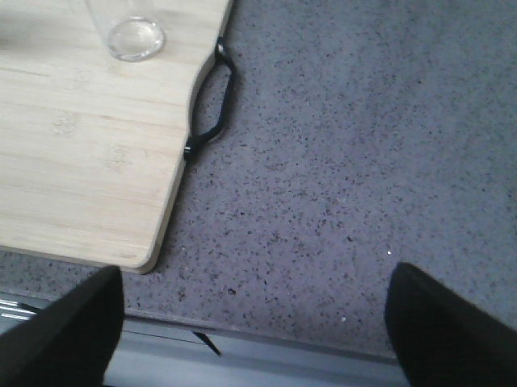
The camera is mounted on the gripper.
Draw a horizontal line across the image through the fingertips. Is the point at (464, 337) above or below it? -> In the image, the point at (464, 337) is below the fingertips.
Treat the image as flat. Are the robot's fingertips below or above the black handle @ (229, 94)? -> The robot's fingertips appear below the black handle @ (229, 94) in the image.
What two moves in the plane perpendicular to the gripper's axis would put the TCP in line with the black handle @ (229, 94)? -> Move 0.9 in left and 1.2 in up.
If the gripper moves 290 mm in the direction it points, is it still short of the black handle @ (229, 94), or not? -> No
